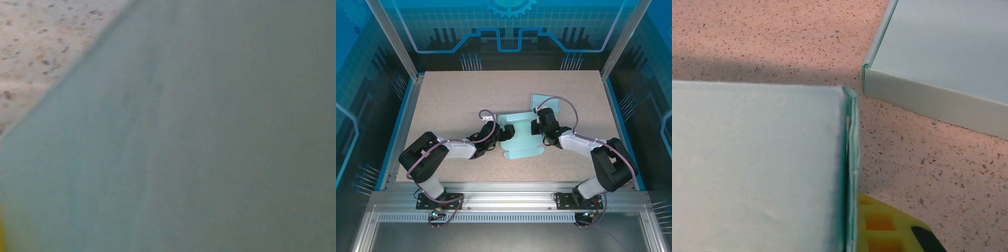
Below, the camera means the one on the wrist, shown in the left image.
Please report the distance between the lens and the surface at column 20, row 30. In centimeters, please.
Close to 14.6 centimeters.

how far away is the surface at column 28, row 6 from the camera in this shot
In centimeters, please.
Roughly 15.1 centimeters.

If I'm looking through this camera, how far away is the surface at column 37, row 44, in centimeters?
Its depth is about 14.8 centimeters.

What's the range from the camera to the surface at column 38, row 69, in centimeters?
It's about 14.6 centimeters away.

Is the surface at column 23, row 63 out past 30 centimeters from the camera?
No

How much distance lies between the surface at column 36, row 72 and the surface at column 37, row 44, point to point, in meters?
Around 0.013 meters.

